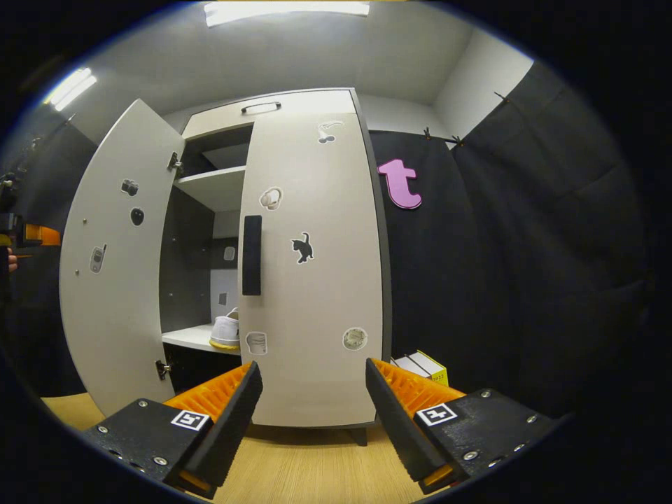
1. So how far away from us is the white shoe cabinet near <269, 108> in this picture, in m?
0.493 m or so.
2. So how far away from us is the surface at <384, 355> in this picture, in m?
0.355 m or so.
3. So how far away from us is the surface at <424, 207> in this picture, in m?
0.944 m or so.
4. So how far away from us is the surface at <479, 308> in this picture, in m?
0.824 m or so.
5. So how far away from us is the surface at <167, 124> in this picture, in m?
0.377 m or so.
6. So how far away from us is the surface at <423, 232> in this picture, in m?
0.920 m or so.
